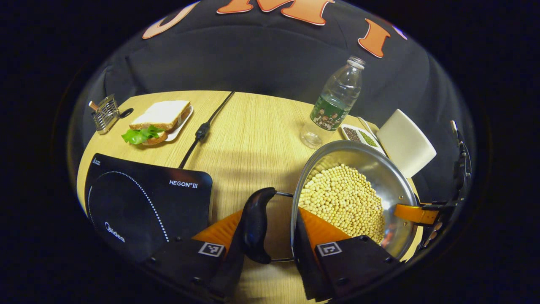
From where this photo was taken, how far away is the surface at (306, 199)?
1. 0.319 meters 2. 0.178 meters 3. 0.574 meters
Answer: 2.
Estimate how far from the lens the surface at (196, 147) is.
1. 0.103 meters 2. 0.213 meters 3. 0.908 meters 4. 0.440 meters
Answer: 2.
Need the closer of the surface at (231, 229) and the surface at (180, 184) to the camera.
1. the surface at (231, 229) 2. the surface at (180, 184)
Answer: 1.
